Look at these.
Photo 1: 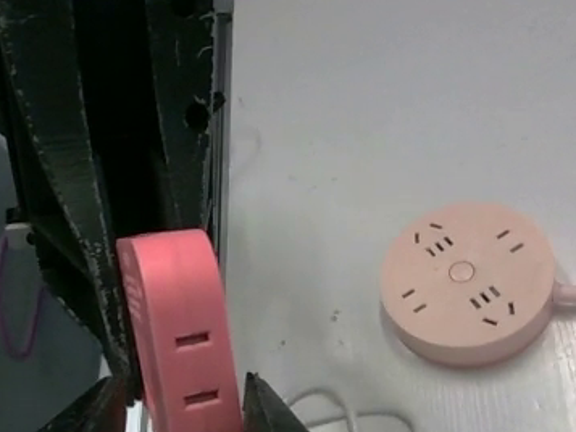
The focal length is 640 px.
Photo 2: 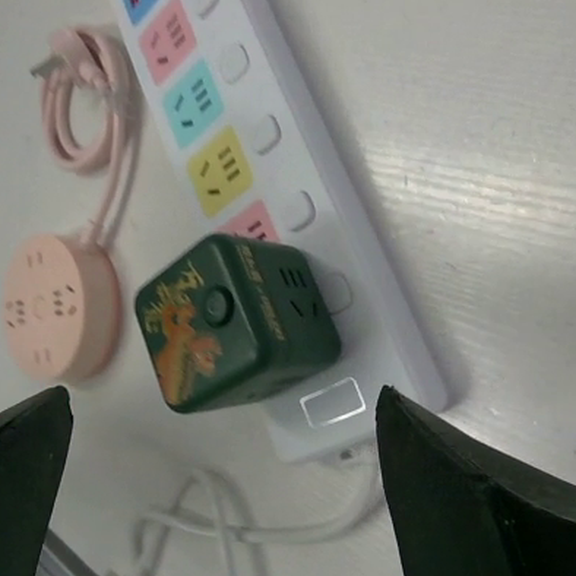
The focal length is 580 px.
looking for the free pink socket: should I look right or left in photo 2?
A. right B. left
B
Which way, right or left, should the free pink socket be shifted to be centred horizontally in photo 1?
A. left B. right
B
